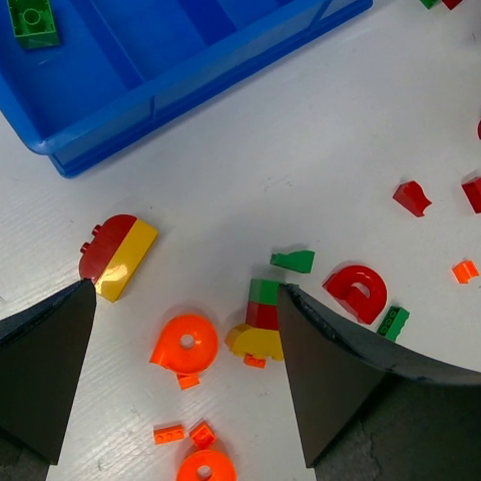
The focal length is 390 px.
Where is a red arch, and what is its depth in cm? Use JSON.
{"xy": [357, 293], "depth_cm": 33.6}
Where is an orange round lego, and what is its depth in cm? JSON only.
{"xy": [186, 344], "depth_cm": 32.3}
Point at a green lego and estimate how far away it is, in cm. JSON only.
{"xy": [33, 22], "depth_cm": 31.6}
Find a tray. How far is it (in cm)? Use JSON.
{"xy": [151, 100], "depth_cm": 28.4}
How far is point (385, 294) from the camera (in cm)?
33.9
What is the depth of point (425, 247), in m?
0.367
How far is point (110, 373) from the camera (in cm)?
31.8
